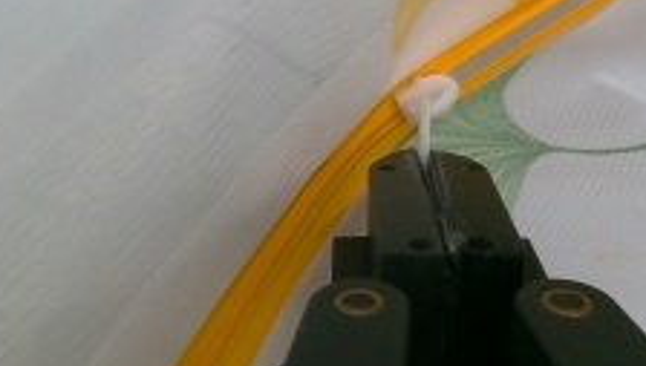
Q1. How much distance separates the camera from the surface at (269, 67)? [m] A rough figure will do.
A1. About 0.11m

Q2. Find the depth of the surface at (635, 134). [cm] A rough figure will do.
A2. About 16cm

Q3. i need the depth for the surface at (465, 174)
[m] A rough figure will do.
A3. About 0.10m

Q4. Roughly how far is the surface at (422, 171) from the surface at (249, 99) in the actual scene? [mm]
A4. About 31mm

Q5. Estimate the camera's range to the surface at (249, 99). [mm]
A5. About 106mm

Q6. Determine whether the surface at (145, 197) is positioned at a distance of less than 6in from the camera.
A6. Yes

